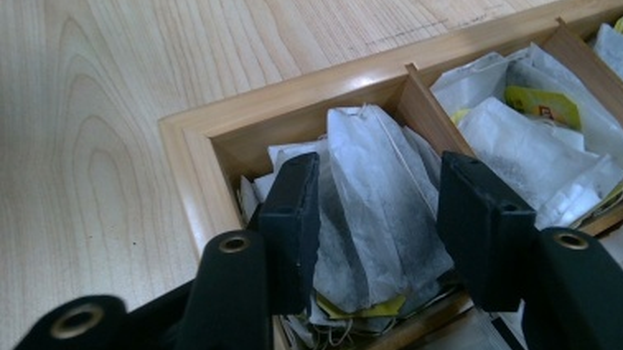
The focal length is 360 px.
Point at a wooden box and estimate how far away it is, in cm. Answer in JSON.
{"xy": [220, 134], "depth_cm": 10.1}
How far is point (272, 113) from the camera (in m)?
0.106
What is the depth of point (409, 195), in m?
0.107
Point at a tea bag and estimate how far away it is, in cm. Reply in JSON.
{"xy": [386, 190], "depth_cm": 10.5}
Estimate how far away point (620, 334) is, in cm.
4.5
